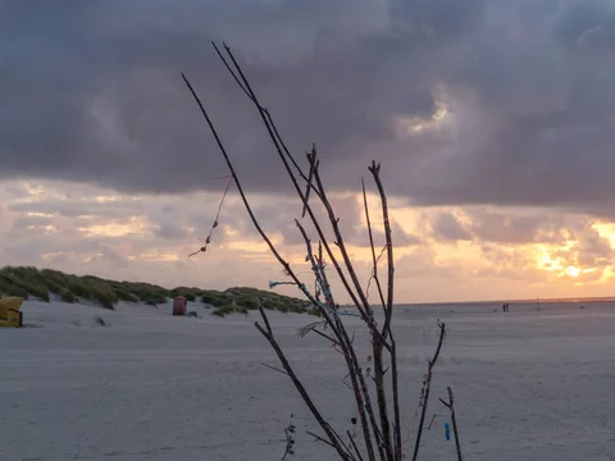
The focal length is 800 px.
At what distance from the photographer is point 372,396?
11.3m

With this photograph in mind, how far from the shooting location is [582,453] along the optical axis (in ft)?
25.0

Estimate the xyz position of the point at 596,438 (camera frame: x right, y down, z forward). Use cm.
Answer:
(304, 219, 831)

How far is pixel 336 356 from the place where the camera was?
16.1 m

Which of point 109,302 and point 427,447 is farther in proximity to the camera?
point 109,302

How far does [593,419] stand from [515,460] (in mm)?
2346

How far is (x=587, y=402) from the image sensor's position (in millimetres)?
10261

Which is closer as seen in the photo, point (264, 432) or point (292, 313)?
point (264, 432)

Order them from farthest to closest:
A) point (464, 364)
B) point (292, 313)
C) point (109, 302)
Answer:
point (292, 313) > point (109, 302) > point (464, 364)

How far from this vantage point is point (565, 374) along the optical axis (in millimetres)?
12485

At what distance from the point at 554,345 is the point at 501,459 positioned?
12.4 m

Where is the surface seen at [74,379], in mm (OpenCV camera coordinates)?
(-3434, 2207, 11847)

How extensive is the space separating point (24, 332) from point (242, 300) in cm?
2060

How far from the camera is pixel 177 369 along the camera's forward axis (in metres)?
13.1

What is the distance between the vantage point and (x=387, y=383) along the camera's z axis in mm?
11968

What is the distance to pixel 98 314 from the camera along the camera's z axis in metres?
23.1

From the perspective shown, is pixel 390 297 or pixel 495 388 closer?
pixel 390 297

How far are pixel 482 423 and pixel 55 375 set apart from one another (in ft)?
21.6

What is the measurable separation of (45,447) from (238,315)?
2442 centimetres

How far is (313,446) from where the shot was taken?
800 cm

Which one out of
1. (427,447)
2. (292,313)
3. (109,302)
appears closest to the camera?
(427,447)

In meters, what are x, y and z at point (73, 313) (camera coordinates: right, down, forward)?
(-6.47, 2.29, 22.24)

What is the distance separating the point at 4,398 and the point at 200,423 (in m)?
2.75
